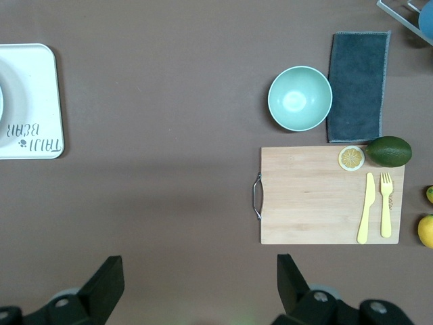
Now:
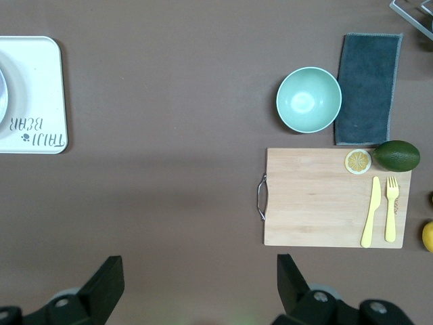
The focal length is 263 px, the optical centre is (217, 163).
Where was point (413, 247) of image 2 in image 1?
[409, 242]
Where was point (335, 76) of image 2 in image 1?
[325, 75]
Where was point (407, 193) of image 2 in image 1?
[401, 189]
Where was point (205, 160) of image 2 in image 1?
[200, 161]
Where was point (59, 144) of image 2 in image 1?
[56, 149]
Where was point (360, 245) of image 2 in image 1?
[356, 241]
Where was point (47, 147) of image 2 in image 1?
[44, 153]
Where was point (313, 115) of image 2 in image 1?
[305, 113]
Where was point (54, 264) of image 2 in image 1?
[53, 268]
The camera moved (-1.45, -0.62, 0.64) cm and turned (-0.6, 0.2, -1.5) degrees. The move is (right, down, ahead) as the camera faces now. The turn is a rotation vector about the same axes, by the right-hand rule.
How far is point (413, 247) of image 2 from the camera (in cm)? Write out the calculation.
In image 1: (409, 242)
Lens distortion: small
With the camera's turn undone = (409, 242) rotated by (0.6, -0.2, 1.5) degrees = (405, 244)
Disparity in x = 405 - 413 = -8 px, too small to triangulate
Depth by eye: about 62.6 cm
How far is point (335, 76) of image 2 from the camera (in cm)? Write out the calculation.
In image 1: (325, 75)
Lens distortion: small
With the camera's turn undone = (325, 75) rotated by (0.6, -0.2, 1.5) degrees = (327, 75)
Disparity in x = 327 - 335 = -8 px, too small to triangulate
Depth by eye: about 57.7 cm
